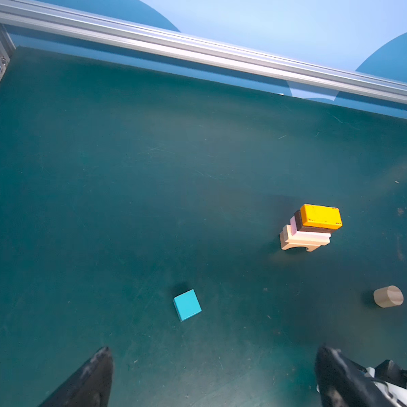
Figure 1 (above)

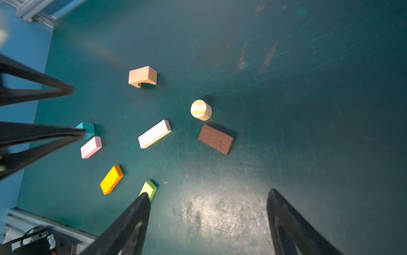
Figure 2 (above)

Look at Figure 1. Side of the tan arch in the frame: right.
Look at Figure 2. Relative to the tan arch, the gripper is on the right.
